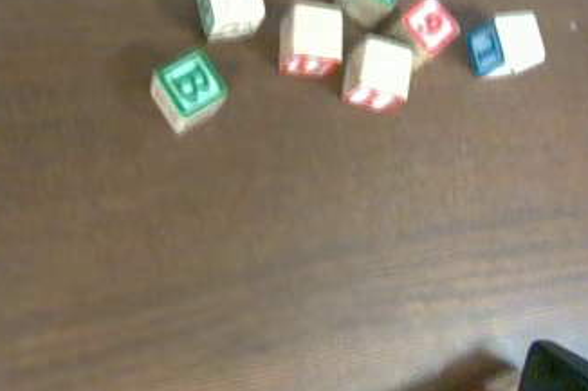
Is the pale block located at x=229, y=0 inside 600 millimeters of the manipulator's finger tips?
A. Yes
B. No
A. Yes
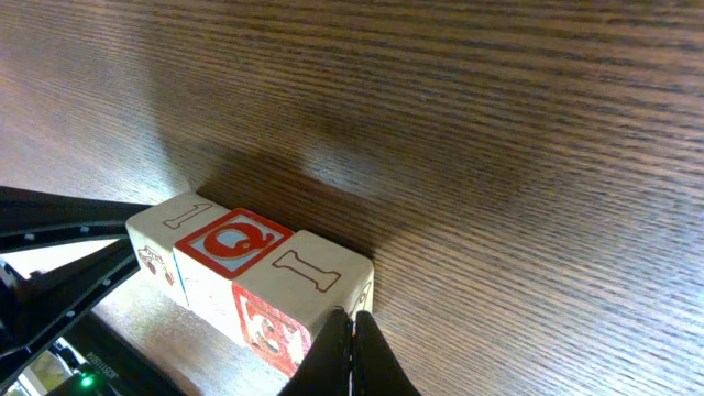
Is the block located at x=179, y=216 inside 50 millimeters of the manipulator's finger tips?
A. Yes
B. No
B. No
